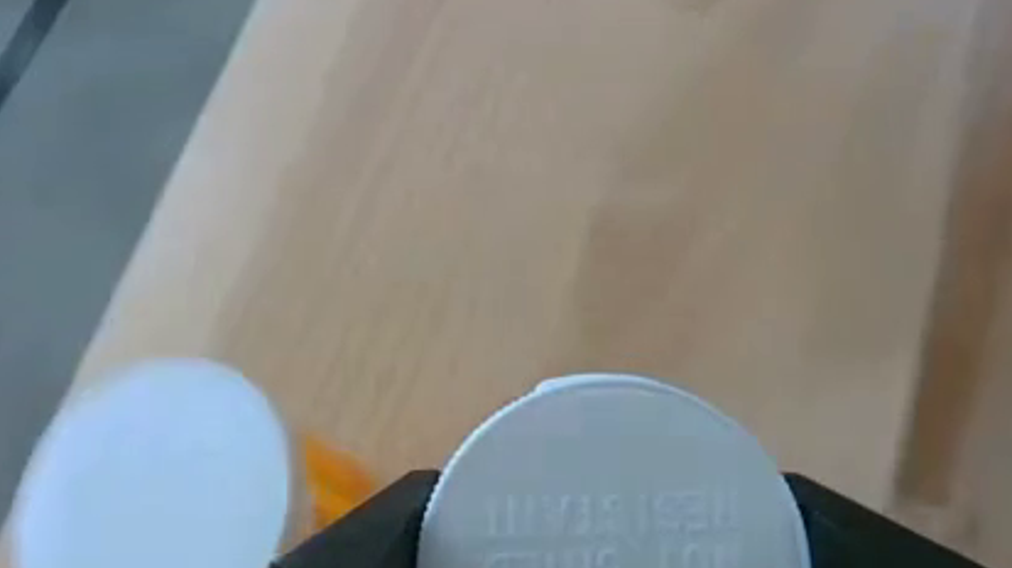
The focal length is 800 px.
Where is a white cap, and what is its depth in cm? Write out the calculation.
Pixel: (153, 505)
Endpoints: (15, 567), (284, 432)
Span in the image = √((284 - 15)² + (567 - 432)²) = 301 px
True span ≈ 4.3 cm
Distance = focal length · true span / span in the image = 800 · 4.3 / 301 = 11.4 cm
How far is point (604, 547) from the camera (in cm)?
9.0
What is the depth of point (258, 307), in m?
0.202
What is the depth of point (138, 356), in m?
0.202
